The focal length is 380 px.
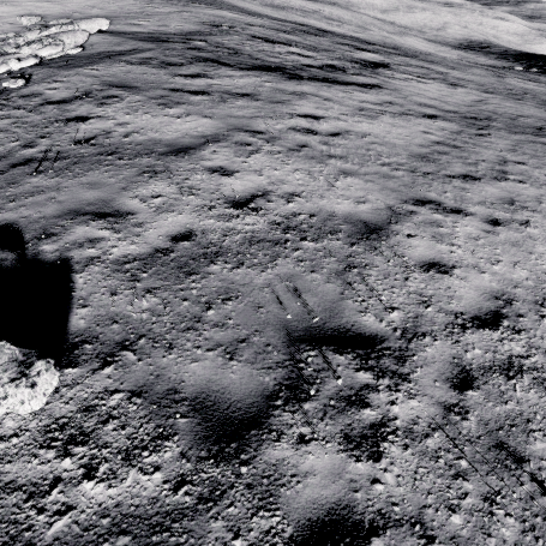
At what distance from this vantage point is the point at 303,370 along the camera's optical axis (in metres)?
4.36

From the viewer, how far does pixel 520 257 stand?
6847 mm

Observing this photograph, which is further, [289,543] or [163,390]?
[163,390]

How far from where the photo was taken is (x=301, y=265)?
569 centimetres

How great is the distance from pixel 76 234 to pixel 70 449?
314cm

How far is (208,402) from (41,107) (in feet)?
29.0

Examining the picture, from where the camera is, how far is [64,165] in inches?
281

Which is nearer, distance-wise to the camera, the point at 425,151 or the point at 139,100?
the point at 139,100

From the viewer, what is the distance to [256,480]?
11.4ft

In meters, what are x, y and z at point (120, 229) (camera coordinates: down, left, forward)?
(-0.68, 2.36, 5.74)

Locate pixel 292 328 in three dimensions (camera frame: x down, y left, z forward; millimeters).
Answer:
(642, -215, 4781)

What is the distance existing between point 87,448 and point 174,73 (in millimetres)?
10881

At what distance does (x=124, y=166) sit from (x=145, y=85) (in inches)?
172

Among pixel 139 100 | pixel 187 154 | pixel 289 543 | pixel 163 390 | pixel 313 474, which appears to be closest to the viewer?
pixel 289 543

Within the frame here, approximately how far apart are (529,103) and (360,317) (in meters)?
19.0

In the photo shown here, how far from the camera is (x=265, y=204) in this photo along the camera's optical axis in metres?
6.73

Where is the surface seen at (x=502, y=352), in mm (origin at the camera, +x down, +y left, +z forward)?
(956, -2858, 5183)

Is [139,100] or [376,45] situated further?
[376,45]

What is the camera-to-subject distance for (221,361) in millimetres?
4306

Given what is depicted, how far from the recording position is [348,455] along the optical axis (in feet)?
12.5

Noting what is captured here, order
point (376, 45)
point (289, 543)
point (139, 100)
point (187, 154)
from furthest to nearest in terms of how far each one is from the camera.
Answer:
1. point (376, 45)
2. point (139, 100)
3. point (187, 154)
4. point (289, 543)

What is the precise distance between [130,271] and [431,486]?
4.13 m

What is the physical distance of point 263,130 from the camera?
8758mm
